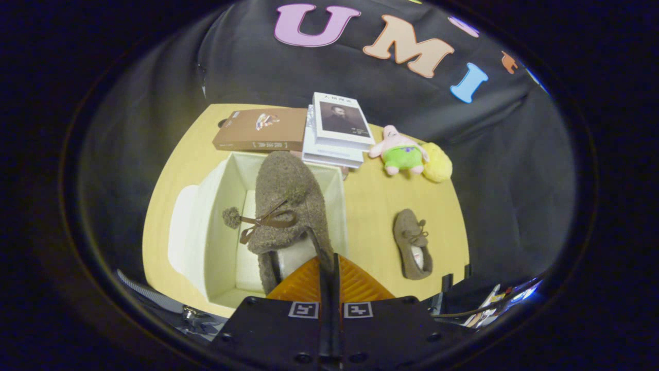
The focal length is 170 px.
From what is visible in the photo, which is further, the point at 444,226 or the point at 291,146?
the point at 444,226

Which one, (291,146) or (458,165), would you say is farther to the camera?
(458,165)

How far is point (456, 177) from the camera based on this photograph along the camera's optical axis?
1.026 meters

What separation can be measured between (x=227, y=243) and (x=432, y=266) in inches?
18.68

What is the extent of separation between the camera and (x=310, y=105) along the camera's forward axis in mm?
517

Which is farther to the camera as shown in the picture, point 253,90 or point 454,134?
point 454,134

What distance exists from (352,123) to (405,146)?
0.195 metres

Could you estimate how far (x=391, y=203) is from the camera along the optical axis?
1.663ft

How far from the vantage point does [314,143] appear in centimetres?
42.1

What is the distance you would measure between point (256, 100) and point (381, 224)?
0.807 metres

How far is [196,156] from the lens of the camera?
1.289 ft

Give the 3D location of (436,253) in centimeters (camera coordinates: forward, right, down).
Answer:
(45.8, 34.7, 23.6)

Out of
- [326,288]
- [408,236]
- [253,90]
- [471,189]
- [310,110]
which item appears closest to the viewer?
[326,288]

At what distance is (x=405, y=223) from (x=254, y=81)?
0.858 metres

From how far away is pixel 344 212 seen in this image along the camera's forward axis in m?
0.243

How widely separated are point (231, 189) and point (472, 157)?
1.351 meters

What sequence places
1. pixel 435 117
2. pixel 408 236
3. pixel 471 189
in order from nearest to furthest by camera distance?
pixel 408 236, pixel 435 117, pixel 471 189

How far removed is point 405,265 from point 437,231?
0.232 metres

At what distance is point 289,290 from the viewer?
0.276 ft

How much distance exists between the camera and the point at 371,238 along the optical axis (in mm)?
425

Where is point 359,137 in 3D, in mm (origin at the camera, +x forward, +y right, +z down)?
(442, 71, -174)

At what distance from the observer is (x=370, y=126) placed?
705mm

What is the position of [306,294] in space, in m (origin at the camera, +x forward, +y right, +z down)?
(0.080, -0.016, 0.068)
